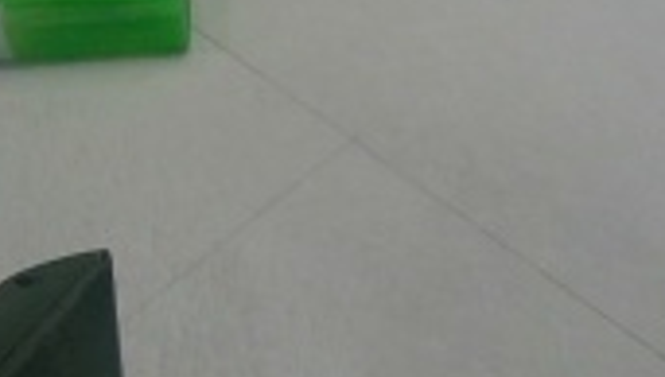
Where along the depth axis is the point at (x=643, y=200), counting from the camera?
17.2 cm
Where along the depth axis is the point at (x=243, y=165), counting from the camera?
18.0 cm
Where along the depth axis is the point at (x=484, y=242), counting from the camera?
16.6 cm
